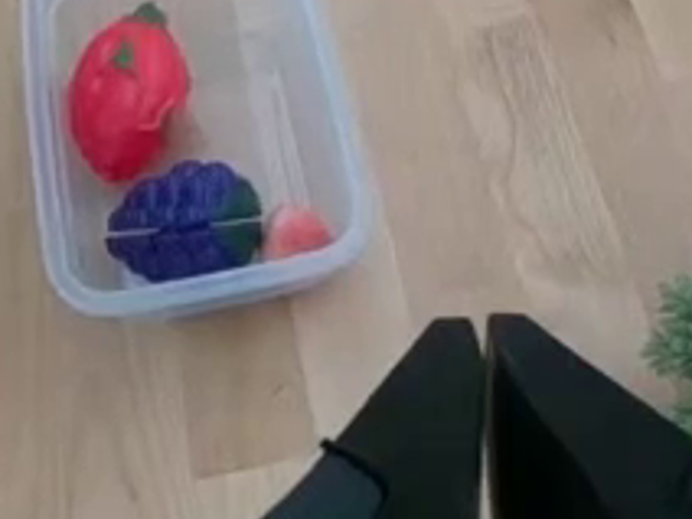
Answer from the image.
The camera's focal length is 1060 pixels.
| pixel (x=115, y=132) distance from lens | 0.426 m |
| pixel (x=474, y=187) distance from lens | 0.455 m |
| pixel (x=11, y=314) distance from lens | 0.431 m |
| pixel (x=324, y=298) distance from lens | 0.434 m |
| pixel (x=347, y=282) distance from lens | 0.437 m |
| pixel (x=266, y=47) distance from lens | 0.486 m |
